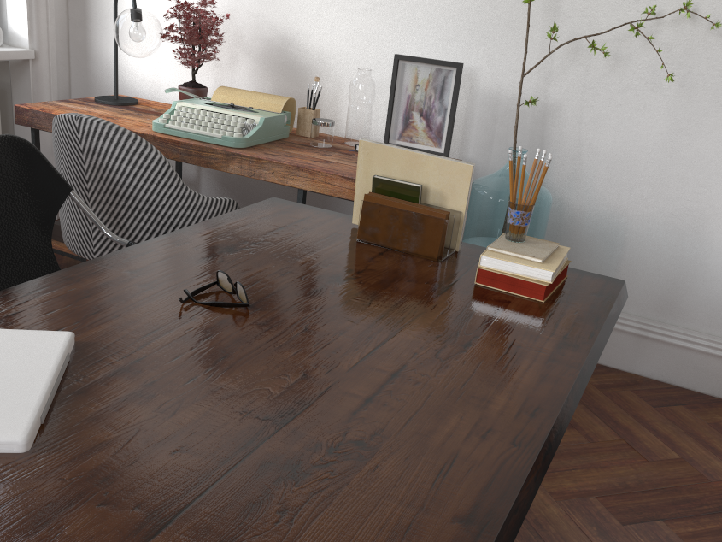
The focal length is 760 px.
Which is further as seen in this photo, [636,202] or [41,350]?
[636,202]

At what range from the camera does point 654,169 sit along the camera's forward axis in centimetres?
293

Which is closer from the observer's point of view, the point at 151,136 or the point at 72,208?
the point at 72,208

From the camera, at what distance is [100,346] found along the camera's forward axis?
1.23 meters

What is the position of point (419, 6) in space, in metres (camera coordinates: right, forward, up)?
(0.24, 3.15, 1.08)

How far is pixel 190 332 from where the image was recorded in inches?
51.8

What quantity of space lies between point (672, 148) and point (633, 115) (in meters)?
0.19

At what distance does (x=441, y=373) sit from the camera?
50.3 inches

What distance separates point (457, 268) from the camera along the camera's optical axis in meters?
1.80

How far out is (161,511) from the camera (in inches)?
34.0

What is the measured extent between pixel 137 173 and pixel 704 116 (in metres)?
2.01

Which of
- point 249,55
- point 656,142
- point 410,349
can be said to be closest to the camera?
point 410,349

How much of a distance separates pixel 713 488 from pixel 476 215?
1203 mm

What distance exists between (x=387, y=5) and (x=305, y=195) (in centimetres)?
98

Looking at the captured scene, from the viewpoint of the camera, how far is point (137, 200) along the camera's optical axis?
2450mm

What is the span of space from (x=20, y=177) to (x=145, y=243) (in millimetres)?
624

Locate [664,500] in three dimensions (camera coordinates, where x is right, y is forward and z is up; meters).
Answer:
(0.92, 2.31, -0.70)

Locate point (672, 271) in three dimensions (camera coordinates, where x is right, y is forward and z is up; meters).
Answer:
(1.21, 2.99, 0.00)

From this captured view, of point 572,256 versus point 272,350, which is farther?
point 572,256

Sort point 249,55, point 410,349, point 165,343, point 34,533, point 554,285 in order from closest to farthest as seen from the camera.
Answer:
point 34,533
point 165,343
point 410,349
point 554,285
point 249,55

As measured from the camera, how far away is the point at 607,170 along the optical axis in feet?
9.84

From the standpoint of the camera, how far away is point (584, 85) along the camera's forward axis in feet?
9.70

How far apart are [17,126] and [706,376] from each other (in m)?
3.52
